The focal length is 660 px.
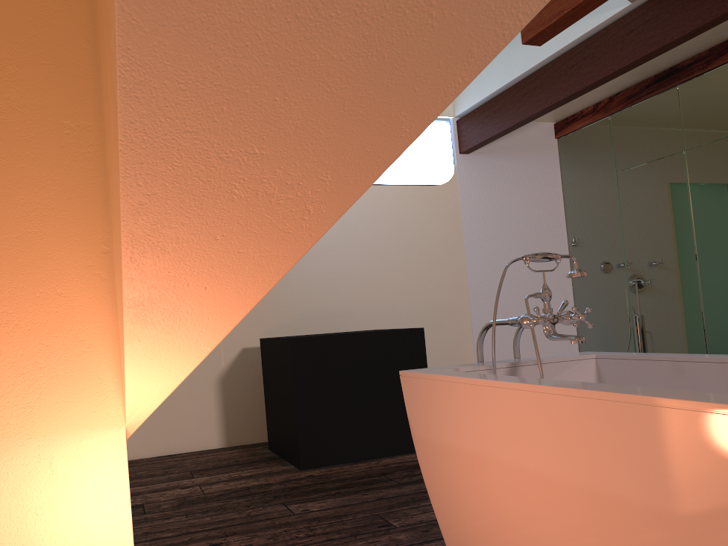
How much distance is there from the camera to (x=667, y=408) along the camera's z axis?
46.3 inches

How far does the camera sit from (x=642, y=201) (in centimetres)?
516

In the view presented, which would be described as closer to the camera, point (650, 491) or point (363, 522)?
point (650, 491)

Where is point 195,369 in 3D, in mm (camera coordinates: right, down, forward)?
(-1200, 689, 4683)

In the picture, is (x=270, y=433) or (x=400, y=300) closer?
(x=270, y=433)

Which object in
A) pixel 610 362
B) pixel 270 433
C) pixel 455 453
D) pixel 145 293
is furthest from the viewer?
pixel 270 433

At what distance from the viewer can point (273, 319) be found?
4925 mm

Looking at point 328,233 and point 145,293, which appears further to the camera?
point 328,233

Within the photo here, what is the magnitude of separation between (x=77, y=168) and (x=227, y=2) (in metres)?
1.10

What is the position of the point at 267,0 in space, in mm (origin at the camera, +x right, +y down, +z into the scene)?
(-115, -325, 803)

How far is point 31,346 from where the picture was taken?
1631 mm

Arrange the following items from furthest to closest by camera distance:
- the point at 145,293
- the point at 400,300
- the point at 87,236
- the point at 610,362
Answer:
the point at 400,300 > the point at 610,362 > the point at 87,236 > the point at 145,293

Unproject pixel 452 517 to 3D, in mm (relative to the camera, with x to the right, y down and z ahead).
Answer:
(273, 753, 2008)

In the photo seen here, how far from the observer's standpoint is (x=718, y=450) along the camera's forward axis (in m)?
1.08

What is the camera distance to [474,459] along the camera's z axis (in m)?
1.82

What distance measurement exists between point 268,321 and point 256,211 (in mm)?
3869

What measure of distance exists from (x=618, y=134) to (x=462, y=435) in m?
4.24

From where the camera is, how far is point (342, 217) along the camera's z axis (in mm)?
5225

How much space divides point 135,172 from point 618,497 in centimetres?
109

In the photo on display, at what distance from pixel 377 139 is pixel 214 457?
12.4 ft

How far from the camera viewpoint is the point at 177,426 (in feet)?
15.1

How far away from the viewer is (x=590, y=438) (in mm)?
1373

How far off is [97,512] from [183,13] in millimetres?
1343
